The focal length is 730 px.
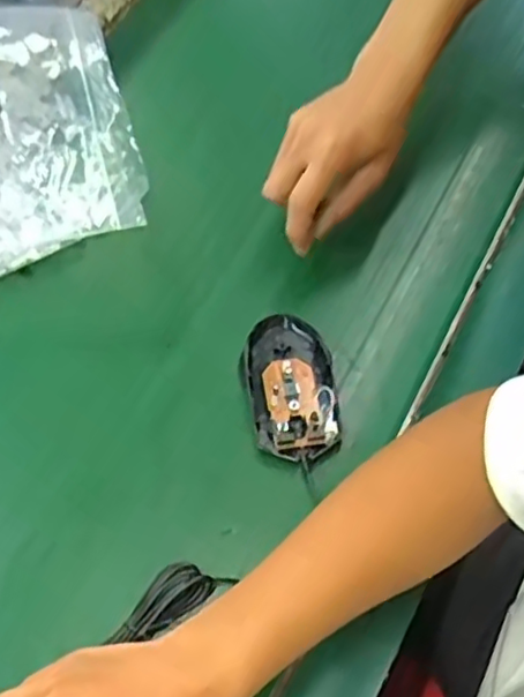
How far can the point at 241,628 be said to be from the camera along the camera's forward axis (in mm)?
349

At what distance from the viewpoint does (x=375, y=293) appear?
1.923 feet

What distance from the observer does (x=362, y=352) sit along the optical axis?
54.8cm

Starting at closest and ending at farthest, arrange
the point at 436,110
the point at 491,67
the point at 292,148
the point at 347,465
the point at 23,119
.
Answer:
the point at 347,465 < the point at 292,148 < the point at 23,119 < the point at 491,67 < the point at 436,110

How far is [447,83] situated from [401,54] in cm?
50.7

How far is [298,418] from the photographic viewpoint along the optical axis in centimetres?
50.9

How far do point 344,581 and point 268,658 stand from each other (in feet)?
0.177

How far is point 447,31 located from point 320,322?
0.221 metres

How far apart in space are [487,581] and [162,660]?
322 mm

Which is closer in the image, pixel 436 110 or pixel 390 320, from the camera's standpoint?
pixel 390 320

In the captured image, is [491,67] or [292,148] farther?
[491,67]

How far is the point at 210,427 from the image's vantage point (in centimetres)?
68.3

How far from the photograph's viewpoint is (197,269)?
61.8 centimetres

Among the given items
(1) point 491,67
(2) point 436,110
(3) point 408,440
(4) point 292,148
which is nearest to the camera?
(3) point 408,440

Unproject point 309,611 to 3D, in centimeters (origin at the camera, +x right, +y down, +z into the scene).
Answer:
(2.4, 13.0, 34.7)

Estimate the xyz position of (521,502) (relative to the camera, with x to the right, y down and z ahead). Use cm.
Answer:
(13.1, 7.8, 36.1)

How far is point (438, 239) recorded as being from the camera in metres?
0.595

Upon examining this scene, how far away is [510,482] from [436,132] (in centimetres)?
84.4

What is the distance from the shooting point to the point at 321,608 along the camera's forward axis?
349mm

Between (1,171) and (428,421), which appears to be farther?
(1,171)

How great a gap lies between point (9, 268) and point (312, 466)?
28.7 cm

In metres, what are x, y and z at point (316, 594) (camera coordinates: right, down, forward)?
(0.027, 0.122, 0.348)

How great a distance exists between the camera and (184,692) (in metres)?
0.338
